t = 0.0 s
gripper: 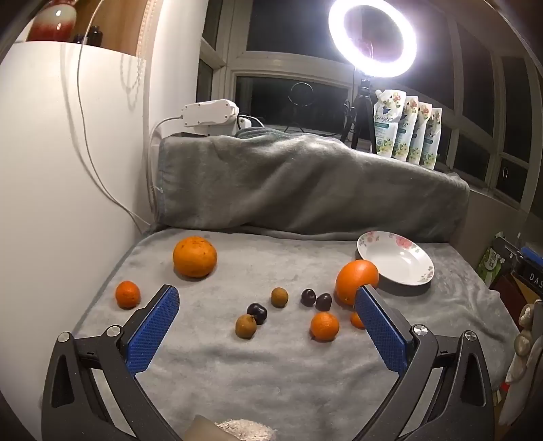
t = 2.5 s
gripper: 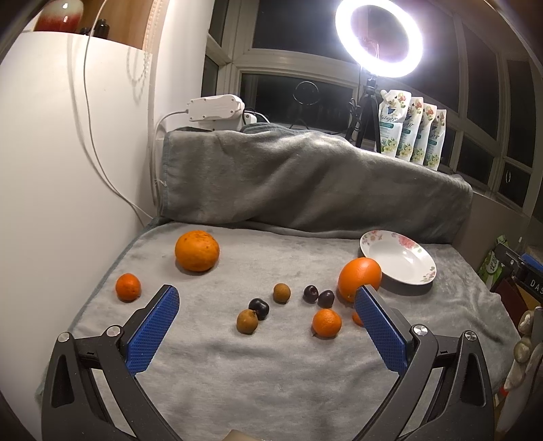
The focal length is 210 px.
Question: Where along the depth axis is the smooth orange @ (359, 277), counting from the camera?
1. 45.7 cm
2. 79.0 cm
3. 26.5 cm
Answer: 3

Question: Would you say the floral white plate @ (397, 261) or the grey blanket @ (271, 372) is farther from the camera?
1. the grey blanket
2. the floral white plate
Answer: 2

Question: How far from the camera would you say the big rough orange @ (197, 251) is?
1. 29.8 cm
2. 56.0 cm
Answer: 1

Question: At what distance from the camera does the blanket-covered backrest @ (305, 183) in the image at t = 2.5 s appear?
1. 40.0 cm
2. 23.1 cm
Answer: 1

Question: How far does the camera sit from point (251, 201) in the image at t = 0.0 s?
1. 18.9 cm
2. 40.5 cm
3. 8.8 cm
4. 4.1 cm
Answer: 2

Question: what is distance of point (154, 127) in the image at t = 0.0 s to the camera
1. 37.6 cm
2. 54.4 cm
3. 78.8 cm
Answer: 1

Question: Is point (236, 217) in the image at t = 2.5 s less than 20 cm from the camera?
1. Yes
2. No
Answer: 2

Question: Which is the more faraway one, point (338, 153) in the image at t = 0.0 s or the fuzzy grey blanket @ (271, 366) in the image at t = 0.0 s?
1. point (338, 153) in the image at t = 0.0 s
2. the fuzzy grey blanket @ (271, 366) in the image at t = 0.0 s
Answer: 1

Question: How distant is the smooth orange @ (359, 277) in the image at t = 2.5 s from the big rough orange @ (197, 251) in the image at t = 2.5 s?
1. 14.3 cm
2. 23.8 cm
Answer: 2

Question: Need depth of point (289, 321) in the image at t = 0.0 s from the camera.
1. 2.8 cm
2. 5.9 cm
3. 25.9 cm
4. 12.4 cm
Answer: 3

